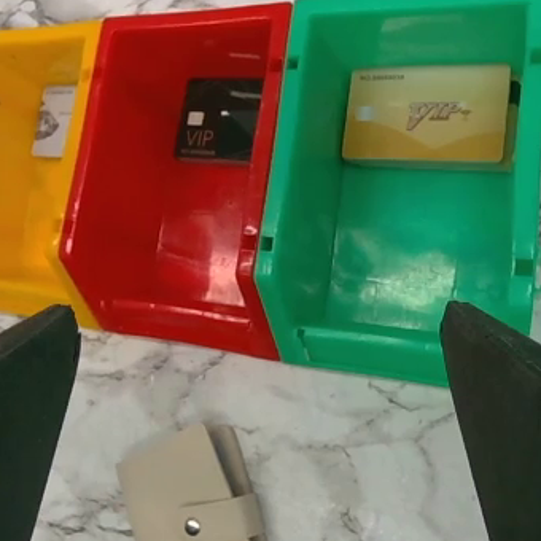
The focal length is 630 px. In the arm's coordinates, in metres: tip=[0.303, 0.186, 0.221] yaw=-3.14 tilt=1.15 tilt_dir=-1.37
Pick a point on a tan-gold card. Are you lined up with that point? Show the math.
Tan-gold card: pixel (428, 113)
Spot straight below the gripper: (407, 350)
Offset right in the picture ≈ 0.013 m
Offset up in the picture ≈ 0.125 m
Picture right, in the arm's axes = (cos(yaw), sin(yaw)) = (cos(-3.14), sin(-3.14)) = (-1.000, -0.002)
Picture up, in the arm's axes = (-sin(yaw), cos(yaw)) = (0.002, -1.000)
Move = offset right · picture right + offset up · picture up = 0.013 · (-1.000, -0.002) + 0.125 · (0.002, -1.000) = (-0.013, -0.125) m
Goal = tip + move = (0.303, 0.186) + (-0.013, -0.125) = (0.290, 0.061) m
Length of the move = √((-0.013)² + (-0.125)²) = 0.126 m
Lined up (within 0.02 m)? 0.126 ≥ 0.02, so no
